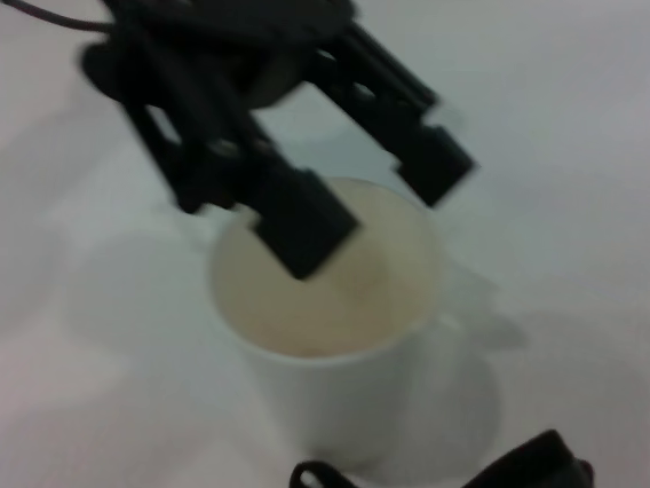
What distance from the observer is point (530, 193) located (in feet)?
1.112

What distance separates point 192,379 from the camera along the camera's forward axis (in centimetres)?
27.7

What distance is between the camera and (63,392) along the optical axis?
0.276 meters

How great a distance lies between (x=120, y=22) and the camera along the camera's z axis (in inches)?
5.65

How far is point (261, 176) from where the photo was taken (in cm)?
13.8

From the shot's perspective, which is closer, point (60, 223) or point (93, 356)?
point (93, 356)

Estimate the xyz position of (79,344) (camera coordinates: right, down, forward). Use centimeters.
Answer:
(-10.2, 4.2, 29.3)

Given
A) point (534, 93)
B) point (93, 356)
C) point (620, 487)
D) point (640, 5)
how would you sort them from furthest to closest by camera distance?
point (640, 5) > point (534, 93) > point (93, 356) > point (620, 487)

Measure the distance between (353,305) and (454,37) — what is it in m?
0.286

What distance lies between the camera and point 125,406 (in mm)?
271

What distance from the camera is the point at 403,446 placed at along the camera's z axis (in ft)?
0.818

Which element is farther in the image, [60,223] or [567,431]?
[60,223]

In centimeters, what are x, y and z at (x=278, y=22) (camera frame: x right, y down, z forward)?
(-1.1, -5.3, 16.6)

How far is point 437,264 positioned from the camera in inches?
8.05

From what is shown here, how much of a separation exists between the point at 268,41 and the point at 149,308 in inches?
6.87

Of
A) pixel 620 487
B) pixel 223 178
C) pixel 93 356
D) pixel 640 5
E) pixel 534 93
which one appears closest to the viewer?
pixel 223 178

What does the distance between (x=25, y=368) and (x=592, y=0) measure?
0.409m

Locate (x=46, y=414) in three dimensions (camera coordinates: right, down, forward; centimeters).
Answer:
(-10.7, 6.5, 27.0)

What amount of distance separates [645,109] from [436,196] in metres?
0.242

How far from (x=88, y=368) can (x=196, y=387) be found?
46 mm

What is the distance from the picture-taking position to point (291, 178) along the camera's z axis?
5.33 inches

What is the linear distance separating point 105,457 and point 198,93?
16.9cm

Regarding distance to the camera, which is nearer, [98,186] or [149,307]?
[149,307]
